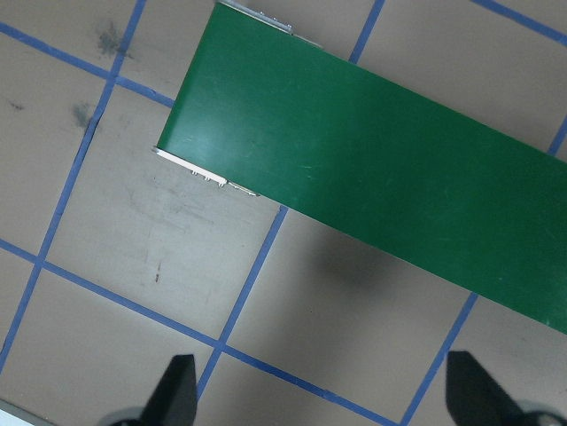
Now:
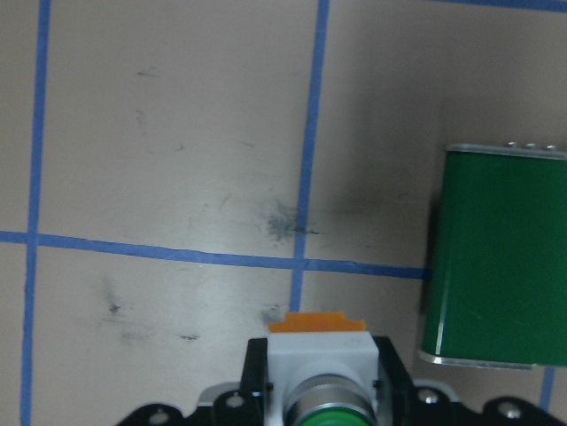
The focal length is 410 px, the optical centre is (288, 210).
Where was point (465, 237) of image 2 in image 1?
[203, 66]
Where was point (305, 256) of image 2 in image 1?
[119, 72]
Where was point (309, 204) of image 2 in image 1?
[134, 33]
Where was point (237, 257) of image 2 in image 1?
[69, 56]
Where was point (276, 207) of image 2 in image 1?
[109, 27]
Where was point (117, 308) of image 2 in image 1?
out of view
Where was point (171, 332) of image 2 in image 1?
[4, 97]
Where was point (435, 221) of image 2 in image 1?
hidden
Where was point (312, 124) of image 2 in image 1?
out of view
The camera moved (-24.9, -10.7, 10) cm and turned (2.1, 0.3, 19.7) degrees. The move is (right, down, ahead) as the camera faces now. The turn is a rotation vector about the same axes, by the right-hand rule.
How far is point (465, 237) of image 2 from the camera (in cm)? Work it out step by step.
In image 1: (203, 66)
Lens distortion: small
With the camera's turn undone = (203, 66) rotated by (-2.1, -0.3, -19.7) degrees = (161, 119)
Parallax in x = 161 - 465 = -304 px
Pixels from centre = 161 - 288 = -127 px
Depth = (focal length * move right - pixels from centre * move ahead) / parallax = (410 * (-24.9) - (-127) * 10) / (-304) = (-10209 - (-1270)) / (-304) = -8939 / (-304) = 29.4 cm
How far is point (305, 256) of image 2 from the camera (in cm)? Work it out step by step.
In image 1: (119, 72)
Lens distortion: small
With the camera's turn undone = (119, 72) rotated by (-2.1, -0.3, -19.7) degrees = (84, 153)
Parallax in x = 84 - 305 = -221 px
Pixels from centre = 84 - 288 = -204 px
Depth = (focal length * move right - pixels from centre * move ahead) / parallax = (410 * (-24.9) - (-204) * 10) / (-221) = (-10209 - (-2040)) / (-221) = -8169 / (-221) = 37.0 cm
